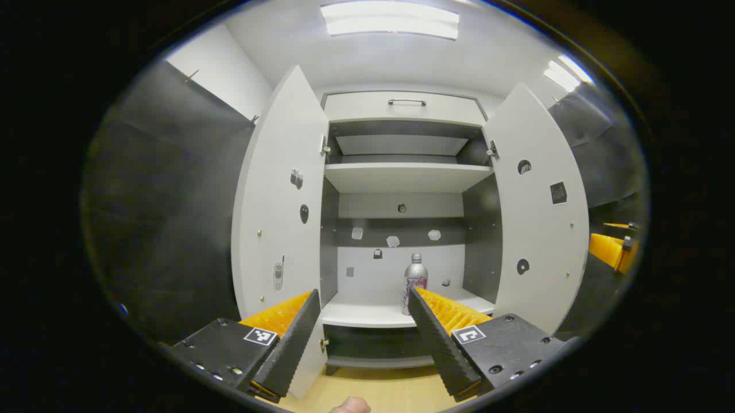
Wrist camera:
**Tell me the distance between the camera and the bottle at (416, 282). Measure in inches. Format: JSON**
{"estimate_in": 15.3}

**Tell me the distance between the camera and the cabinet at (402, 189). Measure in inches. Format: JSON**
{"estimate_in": 24.3}

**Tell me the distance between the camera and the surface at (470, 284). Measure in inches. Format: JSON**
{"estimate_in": 20.2}

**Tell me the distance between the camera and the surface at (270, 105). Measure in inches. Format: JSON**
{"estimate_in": 7.7}

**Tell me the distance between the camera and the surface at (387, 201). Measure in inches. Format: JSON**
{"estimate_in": 26.0}

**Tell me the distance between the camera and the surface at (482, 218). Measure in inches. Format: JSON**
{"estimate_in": 19.2}

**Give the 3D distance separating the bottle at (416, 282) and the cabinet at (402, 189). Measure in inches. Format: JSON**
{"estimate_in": 14.1}

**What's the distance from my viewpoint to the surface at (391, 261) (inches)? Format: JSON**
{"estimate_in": 24.5}

